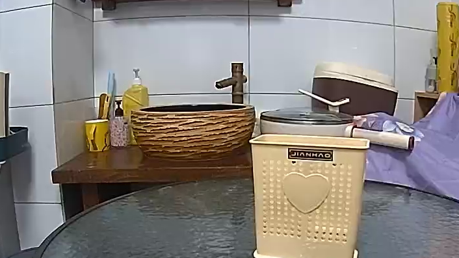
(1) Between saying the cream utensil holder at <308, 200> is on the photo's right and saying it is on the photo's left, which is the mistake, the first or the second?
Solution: The second.
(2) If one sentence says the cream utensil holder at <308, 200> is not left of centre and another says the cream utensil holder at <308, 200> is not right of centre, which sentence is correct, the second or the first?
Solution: The first.
